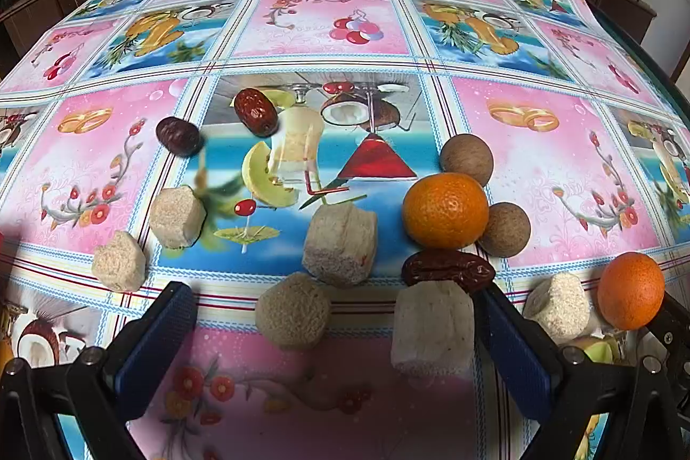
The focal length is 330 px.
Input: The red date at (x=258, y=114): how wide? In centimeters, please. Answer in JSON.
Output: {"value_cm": 1.7}
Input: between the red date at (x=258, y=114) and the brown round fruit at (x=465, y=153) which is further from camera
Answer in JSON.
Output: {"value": "red date"}
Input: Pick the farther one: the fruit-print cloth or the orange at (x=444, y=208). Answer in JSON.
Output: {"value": "fruit-print cloth"}
